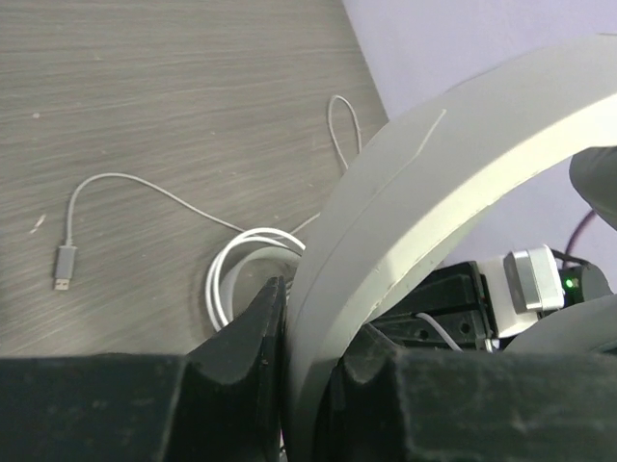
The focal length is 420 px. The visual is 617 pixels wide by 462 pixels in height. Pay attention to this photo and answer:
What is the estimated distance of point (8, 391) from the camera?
0.104 ft

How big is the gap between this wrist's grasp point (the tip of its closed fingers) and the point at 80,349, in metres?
0.388

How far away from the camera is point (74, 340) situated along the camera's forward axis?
435 millimetres

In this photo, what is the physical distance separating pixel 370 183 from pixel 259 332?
4.0cm

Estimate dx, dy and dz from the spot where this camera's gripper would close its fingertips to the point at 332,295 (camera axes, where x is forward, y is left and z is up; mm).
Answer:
(-65, -7, 6)

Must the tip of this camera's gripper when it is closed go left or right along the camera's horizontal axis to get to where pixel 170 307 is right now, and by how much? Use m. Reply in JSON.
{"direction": "left", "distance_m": 0.166}

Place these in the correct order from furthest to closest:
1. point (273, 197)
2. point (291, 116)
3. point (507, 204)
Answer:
point (507, 204) → point (291, 116) → point (273, 197)

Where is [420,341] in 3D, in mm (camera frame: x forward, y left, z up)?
(323, -87, -86)

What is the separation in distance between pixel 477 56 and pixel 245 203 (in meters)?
0.502

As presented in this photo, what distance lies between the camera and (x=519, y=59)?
0.085 metres

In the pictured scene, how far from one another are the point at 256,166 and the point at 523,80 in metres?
0.574

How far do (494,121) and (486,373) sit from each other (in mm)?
56

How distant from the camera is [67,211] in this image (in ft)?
1.501

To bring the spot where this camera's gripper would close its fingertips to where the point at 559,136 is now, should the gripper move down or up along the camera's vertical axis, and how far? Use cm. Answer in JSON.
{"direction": "up", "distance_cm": 3.4}

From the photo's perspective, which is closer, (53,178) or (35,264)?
(35,264)

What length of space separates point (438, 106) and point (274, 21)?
72.9cm

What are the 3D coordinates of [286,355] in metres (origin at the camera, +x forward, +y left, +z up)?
(0.096, 0.005, -0.029)

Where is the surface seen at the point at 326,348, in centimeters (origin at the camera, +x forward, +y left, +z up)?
(8.5, -0.4, -2.4)

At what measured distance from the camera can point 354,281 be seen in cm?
8.0

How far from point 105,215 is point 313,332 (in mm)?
463

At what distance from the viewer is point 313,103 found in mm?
748

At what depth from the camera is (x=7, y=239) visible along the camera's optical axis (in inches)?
16.46

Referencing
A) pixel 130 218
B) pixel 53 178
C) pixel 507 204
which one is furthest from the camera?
pixel 507 204

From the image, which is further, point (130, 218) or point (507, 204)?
point (507, 204)

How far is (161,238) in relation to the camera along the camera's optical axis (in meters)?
0.518

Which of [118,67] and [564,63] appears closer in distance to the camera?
[564,63]

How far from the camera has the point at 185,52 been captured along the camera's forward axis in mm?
600
